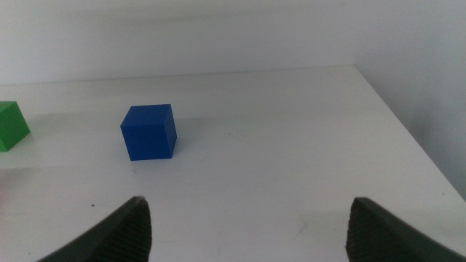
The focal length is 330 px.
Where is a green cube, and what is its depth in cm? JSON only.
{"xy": [13, 126], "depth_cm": 45.6}
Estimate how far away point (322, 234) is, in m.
0.30
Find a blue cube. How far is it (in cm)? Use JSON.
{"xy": [148, 124], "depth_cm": 38.3}
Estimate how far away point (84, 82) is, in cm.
63.7
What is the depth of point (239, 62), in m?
0.64
